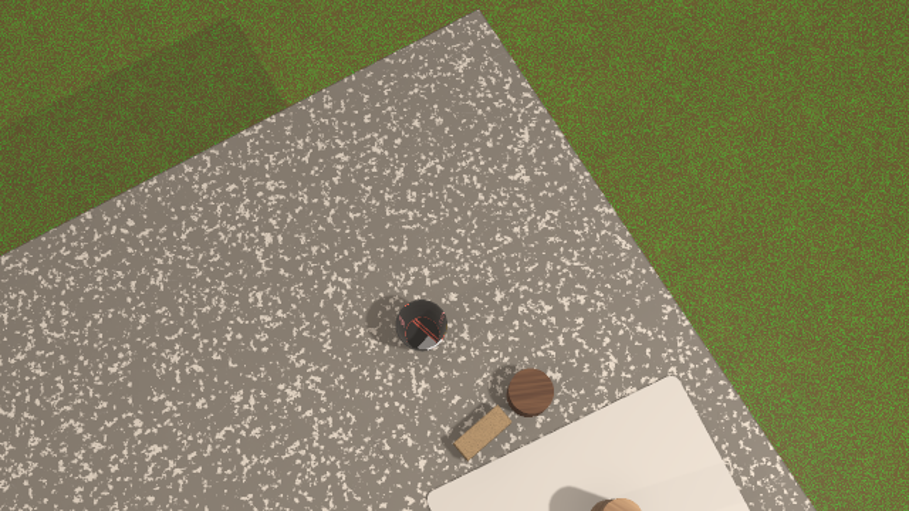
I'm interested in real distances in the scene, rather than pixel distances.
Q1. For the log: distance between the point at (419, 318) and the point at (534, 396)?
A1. Roughly 5.4 inches

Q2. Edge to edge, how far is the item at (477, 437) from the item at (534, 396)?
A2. Roughly 0.4 inches

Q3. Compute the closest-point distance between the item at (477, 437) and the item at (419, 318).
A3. Roughly 3.1 inches

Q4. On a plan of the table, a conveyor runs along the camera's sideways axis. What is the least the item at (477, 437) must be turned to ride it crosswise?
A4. Roughly 47°

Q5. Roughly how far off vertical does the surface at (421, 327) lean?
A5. Roughly 89°

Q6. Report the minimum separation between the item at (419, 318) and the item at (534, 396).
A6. Roughly 2.9 inches

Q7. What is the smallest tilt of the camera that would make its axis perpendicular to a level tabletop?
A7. Roughly 16°

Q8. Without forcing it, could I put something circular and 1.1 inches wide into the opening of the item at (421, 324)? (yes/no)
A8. Yes

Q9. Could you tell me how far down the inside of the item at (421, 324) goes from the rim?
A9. Roughly 1.7 inches

